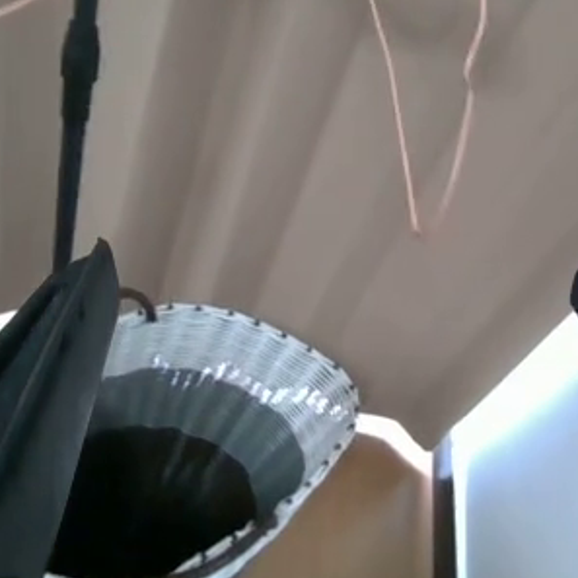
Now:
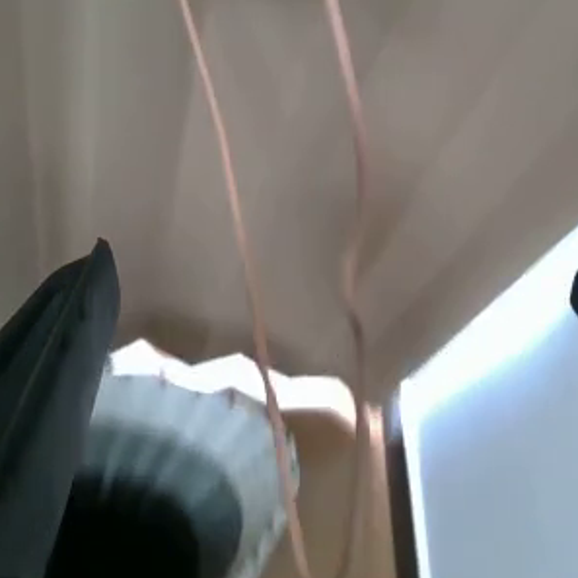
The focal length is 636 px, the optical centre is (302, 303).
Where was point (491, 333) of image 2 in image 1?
[542, 371]
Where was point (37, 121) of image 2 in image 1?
[212, 124]
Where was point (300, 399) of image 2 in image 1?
[361, 432]
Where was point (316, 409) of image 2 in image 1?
[374, 439]
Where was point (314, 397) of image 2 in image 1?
[373, 433]
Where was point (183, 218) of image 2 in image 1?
[296, 230]
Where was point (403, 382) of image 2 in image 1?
[458, 425]
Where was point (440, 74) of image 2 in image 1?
[516, 126]
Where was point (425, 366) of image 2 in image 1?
[479, 407]
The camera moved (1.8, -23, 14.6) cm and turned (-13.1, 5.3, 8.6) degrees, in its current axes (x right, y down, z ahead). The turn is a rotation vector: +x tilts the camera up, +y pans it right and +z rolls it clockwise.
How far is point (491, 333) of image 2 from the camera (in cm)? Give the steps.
Match in image 1: (542, 371)
Lens distortion: small
Without the rotation = (542, 371) rotated by (13.1, -5.3, -8.6) degrees = (475, 194)
Parallax in y = 194 − 333 = -139 px
Pixels from centre = 194 − 303 = -109 px
Depth = (focal length × move down − pixels from centre × move ahead) ÷ parallax = (636 × (-23) − (-109) × 14.6) ÷ (-139) = (-14628 − (-1591.4)) ÷ (-139) = -13036.6 ÷ (-139) = 93.8 cm
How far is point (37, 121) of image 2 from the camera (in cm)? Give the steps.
Match in image 1: (212, 124)
Lens distortion: small
Without the rotation = (212, 124) rotated by (13.1, -5.3, -8.6) degrees = (98, -29)
Parallax in y = -29 − 121 = -150 px
Pixels from centre = -29 − 303 = -332 px
Depth = (focal length × move down − pixels from centre × move ahead) ÷ parallax = (636 × (-23) − (-332) × 14.6) ÷ (-150) = (-14628 − (-4847.2)) ÷ (-150) = -9780.8 ÷ (-150) = 65.2 cm
